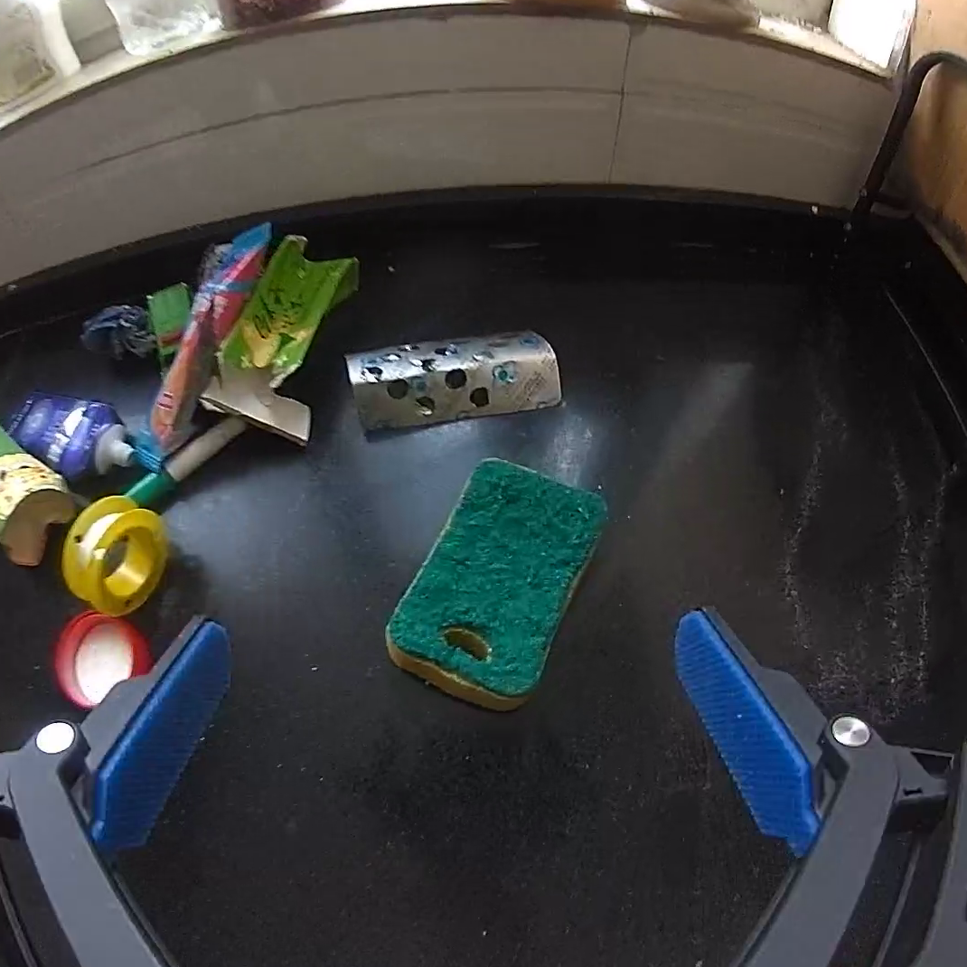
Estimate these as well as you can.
<question>A person stands across from the camera looking straight at it. To that person, is the green sponge on the left or right side of the red lid?</question>
<answer>left</answer>
<question>Would a robot that believes the green sponge is further left than the red lid in this view be mistaken?</question>
<answer>yes</answer>
